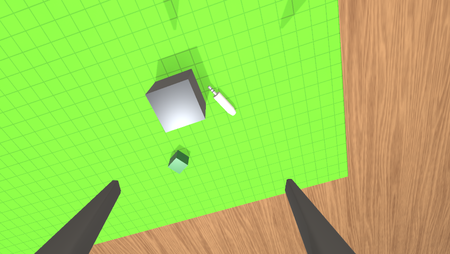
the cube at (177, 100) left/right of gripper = left
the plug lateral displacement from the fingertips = right by 1.5 centimeters
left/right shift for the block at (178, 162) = left by 4.5 centimeters
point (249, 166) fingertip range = 20.0 centimeters
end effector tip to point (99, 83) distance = 20.2 centimeters
